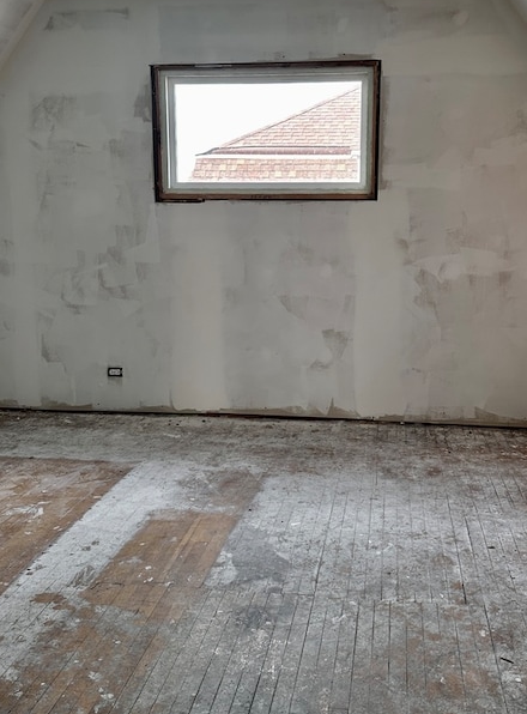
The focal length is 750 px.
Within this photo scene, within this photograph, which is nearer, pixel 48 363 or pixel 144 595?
pixel 144 595

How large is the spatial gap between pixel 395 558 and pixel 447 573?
22cm

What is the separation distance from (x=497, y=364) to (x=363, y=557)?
6.88 feet

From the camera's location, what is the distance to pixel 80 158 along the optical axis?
4946 millimetres

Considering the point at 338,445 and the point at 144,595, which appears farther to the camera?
the point at 338,445

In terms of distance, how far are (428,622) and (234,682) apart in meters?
0.71

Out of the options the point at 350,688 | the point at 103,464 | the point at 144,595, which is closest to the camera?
the point at 350,688

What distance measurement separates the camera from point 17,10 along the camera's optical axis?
4.63 m

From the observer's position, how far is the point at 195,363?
5.04 meters

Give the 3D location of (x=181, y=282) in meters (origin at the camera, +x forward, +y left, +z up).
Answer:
(4.96, 0.54, 0.50)

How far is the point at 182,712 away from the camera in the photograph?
84.0 inches

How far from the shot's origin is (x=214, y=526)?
3353mm

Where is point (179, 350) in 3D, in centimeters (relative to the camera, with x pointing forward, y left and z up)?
(505, 56, 5)

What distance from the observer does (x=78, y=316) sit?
202 inches

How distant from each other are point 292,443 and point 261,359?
697mm

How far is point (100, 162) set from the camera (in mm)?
4920

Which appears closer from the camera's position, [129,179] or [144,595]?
[144,595]

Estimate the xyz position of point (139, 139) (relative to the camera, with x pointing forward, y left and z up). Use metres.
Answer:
(4.84, 0.80, 1.41)

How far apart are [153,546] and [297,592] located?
0.71 meters

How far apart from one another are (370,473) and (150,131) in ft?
8.51

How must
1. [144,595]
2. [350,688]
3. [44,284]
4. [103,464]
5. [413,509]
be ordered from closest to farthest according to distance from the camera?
[350,688], [144,595], [413,509], [103,464], [44,284]

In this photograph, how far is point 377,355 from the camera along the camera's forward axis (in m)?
4.80

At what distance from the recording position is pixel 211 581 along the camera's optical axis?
9.36 ft
